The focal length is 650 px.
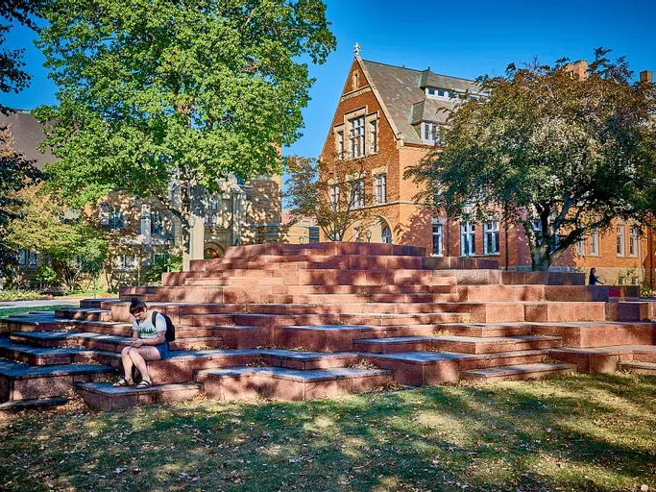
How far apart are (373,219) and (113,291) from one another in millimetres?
19388

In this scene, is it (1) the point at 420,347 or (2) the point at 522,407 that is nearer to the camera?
(2) the point at 522,407

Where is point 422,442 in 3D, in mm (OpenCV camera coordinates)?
(1061, 2212, 7272)

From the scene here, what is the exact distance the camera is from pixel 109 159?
27.1 metres

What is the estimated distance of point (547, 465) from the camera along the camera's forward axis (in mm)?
6440

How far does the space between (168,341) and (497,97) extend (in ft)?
71.7

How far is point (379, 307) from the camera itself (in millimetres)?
14245

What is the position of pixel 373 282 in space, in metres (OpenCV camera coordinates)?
(1.15, 0.94, 16.51)

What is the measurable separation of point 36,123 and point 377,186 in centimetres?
3016

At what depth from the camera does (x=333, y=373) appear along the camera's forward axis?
1025 cm

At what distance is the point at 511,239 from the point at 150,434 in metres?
39.2

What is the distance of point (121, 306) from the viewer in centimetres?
1436

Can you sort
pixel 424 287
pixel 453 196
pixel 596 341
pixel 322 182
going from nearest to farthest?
1. pixel 596 341
2. pixel 424 287
3. pixel 453 196
4. pixel 322 182

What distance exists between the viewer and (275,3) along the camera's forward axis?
93.4 ft

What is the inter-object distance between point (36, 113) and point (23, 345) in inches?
772

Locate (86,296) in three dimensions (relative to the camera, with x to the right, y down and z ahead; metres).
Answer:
(-15.41, 3.22, 41.74)

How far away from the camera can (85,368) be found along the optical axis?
34.9 ft

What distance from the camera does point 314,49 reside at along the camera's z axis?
1208 inches

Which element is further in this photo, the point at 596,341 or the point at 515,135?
the point at 515,135

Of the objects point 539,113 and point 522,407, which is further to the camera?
point 539,113

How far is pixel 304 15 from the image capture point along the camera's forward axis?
1163 inches

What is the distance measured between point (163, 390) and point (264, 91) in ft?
63.3

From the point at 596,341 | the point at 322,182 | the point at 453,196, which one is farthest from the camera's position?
the point at 322,182
